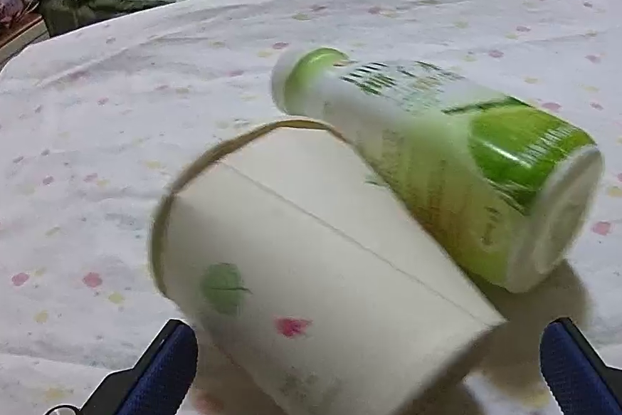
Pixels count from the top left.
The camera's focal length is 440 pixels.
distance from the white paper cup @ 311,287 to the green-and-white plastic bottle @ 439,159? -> Approx. 5.4 cm
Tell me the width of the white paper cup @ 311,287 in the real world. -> Approx. 6.1 cm
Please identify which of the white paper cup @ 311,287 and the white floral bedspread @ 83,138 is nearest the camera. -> The white paper cup
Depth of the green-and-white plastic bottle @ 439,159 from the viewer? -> Approx. 12.4 cm
